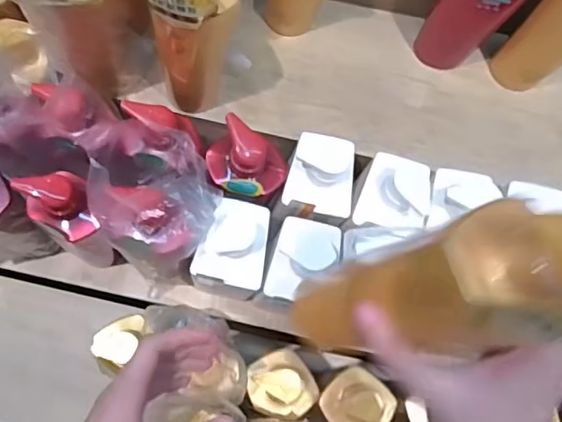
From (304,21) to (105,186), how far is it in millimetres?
331

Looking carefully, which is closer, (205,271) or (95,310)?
(205,271)

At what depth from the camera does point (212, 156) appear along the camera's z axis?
0.58 metres

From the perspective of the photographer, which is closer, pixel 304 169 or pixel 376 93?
pixel 304 169

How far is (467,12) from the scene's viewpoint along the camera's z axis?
607 millimetres

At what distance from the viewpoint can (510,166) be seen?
683mm

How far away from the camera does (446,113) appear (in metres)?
0.68

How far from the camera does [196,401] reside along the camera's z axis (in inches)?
24.13

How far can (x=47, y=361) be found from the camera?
0.80 metres

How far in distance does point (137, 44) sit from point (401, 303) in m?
0.42

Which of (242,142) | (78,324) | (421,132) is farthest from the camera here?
(78,324)

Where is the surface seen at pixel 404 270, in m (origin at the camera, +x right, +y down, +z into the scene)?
(0.067, 0.032, 0.329)

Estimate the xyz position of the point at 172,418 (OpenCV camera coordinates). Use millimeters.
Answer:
(-117, 219, 601)

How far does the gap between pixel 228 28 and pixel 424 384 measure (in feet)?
1.25

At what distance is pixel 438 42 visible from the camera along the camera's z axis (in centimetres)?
66.7

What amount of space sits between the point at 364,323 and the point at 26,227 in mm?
391

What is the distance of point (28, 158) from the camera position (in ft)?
1.82

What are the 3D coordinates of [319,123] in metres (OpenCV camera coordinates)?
(0.042, -0.102, 0.658)

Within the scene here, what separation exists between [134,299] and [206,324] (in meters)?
0.15

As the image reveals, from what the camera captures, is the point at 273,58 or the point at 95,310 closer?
the point at 273,58

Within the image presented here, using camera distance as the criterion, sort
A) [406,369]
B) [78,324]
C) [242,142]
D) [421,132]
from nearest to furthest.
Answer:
[406,369], [242,142], [421,132], [78,324]

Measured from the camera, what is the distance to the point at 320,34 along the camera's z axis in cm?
69.2
